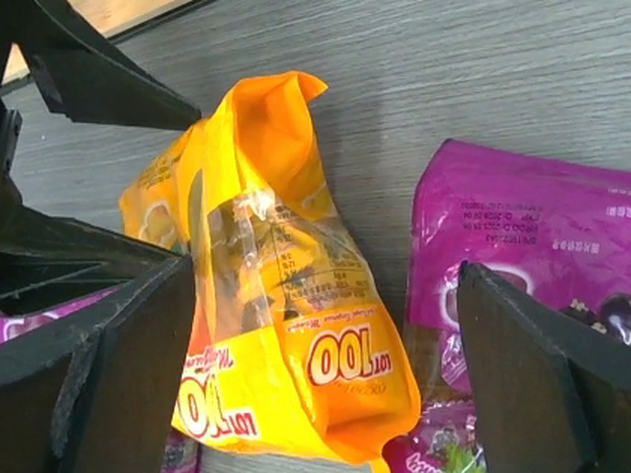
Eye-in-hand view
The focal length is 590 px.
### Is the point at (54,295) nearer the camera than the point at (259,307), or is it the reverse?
The point at (259,307).

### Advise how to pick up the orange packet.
Pinch it gently by its wrapper so the contents aren't crushed.

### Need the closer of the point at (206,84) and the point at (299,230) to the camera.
The point at (299,230).

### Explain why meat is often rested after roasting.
Resting lets the juices settle so the meat stays moist when it is cut.

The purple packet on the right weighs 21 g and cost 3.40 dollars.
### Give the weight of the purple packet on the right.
21 g

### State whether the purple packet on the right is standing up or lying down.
Lying down

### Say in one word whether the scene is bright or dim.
Bright

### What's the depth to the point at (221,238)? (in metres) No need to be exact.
0.24 m.

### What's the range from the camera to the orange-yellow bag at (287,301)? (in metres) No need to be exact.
0.22 m.

